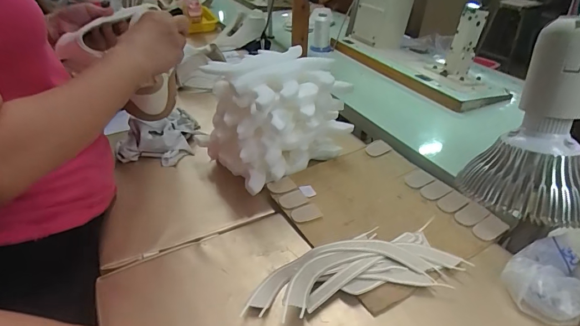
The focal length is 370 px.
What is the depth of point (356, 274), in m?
0.466
